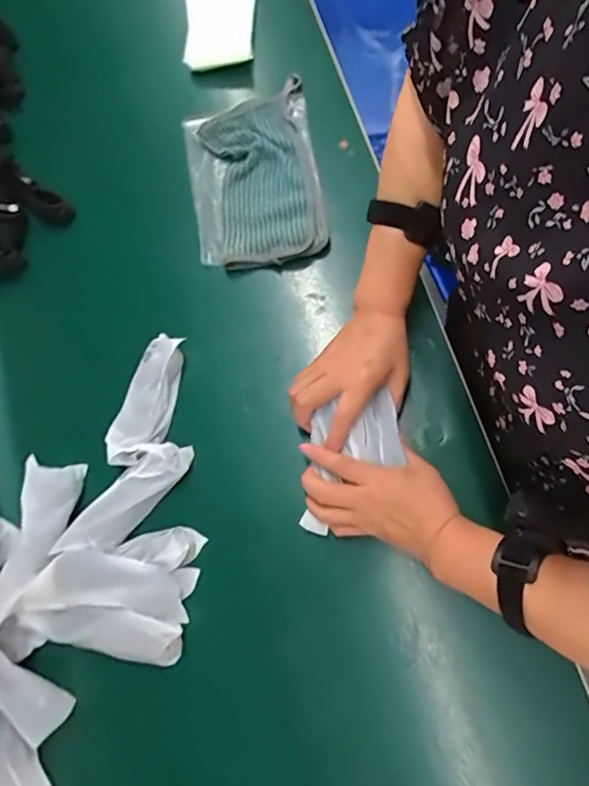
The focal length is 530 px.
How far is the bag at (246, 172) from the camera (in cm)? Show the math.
Edge pixels: (250, 98), (277, 266)
Real size ≈ 19.5 cm
Size in pixels = √((277 − 250)² + (266 − 98)²) = 170 px
Depth = focal length × real size ÷ size in pixels = 530 × 19.5 ÷ 170 = 60.8 cm
